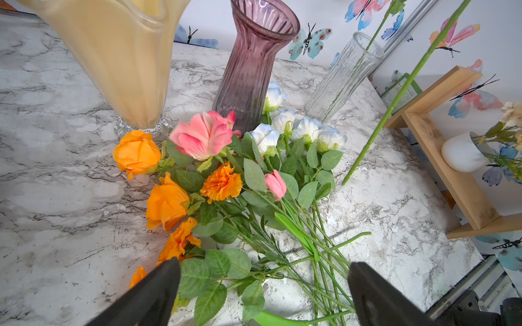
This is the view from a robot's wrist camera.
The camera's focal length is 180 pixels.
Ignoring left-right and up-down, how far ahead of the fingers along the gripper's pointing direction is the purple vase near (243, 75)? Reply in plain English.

Depth-wise, along the approach, the purple vase near (243, 75) lies in front of the fingers by 0.25 metres.

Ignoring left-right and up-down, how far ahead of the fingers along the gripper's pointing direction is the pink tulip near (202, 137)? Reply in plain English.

Depth-wise, along the approach, the pink tulip near (202, 137) lies in front of the fingers by 0.17 metres.

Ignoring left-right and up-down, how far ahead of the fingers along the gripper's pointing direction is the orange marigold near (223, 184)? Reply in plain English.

Depth-wise, along the approach, the orange marigold near (223, 184) lies in front of the fingers by 0.15 metres.

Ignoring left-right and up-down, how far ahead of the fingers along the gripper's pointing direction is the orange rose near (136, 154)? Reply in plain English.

Depth-wise, along the approach, the orange rose near (136, 154) lies in front of the fingers by 0.18 metres.

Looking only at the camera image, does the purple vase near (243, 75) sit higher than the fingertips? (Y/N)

Y.

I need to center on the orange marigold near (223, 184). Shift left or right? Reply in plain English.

With respect to the fingers, the orange marigold near (223, 184) is located on the left.

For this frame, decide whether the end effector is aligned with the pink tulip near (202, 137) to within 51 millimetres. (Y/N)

N

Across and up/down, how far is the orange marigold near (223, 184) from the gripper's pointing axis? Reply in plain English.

The alignment correction needed for the orange marigold near (223, 184) in the gripper frame is 0.05 metres left and 0.05 metres down.

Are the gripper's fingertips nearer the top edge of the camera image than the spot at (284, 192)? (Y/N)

N.

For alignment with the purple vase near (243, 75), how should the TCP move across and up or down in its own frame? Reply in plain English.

Aligning the claw with the purple vase near (243, 75) in the gripper's own frame takes 0.03 metres left and 0.08 metres up.

